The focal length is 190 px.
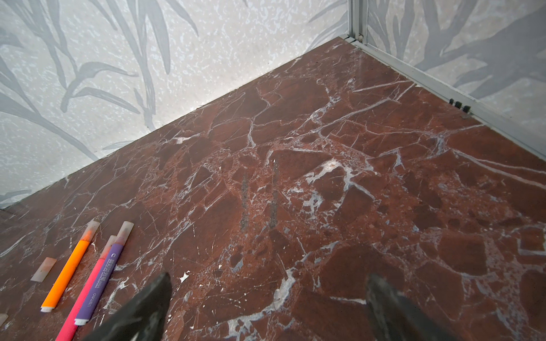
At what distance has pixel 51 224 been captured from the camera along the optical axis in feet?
1.43

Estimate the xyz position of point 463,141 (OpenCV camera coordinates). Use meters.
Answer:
(0.229, -0.033, 0.222)

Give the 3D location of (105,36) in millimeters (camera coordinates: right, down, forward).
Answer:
(-342, -272, 411)

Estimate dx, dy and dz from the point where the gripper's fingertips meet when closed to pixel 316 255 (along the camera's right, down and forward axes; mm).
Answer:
(56, 34, 114)

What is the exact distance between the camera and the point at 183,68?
0.48 metres

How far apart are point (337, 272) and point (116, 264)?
12.77 inches

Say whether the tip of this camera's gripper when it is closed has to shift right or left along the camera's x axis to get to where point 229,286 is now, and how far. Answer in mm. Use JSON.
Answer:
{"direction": "left", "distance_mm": 41}

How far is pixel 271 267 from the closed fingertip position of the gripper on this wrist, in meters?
0.13

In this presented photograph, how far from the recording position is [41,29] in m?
0.38

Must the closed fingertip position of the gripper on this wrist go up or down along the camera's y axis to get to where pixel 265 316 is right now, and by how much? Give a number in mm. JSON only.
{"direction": "down", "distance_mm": 85}

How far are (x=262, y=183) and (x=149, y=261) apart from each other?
0.645ft

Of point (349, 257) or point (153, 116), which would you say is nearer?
point (349, 257)

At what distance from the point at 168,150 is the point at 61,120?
0.32m

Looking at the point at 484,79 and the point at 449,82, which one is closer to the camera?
the point at 484,79

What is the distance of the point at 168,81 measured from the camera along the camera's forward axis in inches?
19.36

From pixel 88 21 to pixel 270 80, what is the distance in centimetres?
38.6

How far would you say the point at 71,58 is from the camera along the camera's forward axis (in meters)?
0.42

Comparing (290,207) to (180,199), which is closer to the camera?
(290,207)

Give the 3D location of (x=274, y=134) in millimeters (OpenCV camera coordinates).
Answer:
(16, -62, 344)

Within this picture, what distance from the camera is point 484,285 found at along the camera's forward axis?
6.02 inches

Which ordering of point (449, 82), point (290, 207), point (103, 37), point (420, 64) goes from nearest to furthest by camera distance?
point (290, 207)
point (449, 82)
point (420, 64)
point (103, 37)

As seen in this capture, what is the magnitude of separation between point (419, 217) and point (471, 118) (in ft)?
0.48

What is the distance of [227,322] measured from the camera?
0.659 ft

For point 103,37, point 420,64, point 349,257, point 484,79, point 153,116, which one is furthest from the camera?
point 153,116

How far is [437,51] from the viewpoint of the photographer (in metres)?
0.33

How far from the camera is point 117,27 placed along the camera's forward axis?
0.41m

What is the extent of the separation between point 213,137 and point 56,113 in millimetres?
432
